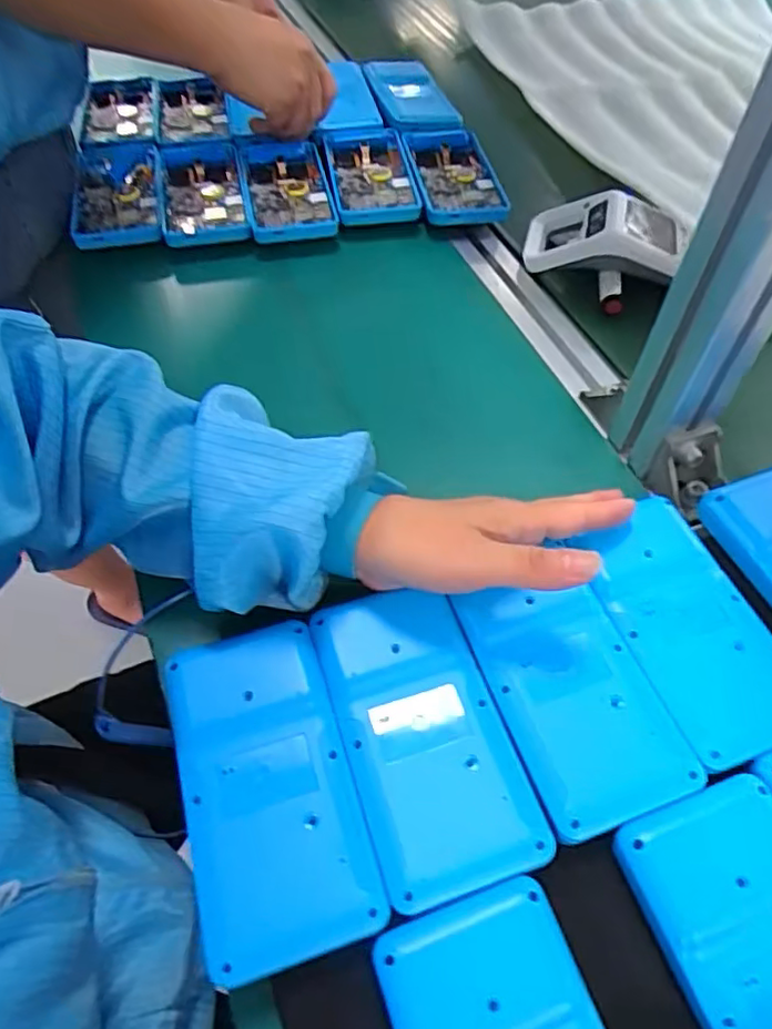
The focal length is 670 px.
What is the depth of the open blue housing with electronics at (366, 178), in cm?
61.7
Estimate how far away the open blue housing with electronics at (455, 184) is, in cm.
62.0
